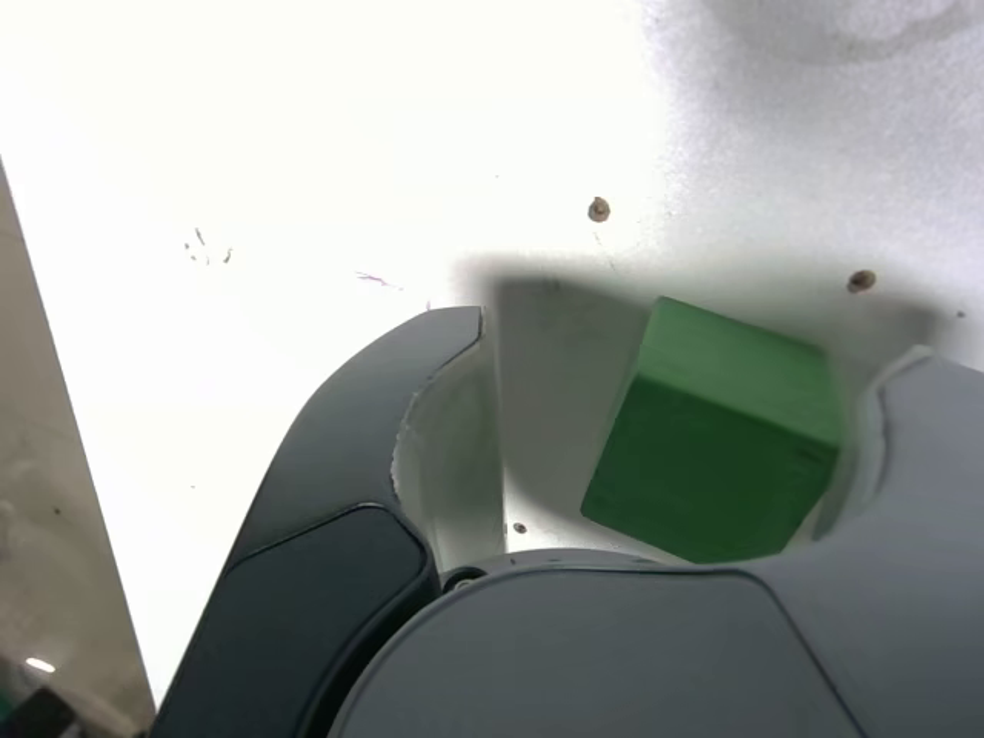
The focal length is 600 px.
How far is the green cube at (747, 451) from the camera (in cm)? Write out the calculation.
Physical size ≈ 4.0 cm
Edge pixels: (621, 406), (830, 481)
Size in pixels = sqrt((830 - 621)^2 + (481 - 406)^2) = 222 px
Distance from the camera = focal length * physical size / size in pixels = 600 * 4.0 / 222 = 10.8 cm
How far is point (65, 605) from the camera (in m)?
2.325
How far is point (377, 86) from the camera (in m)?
0.145
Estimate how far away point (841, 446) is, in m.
0.108
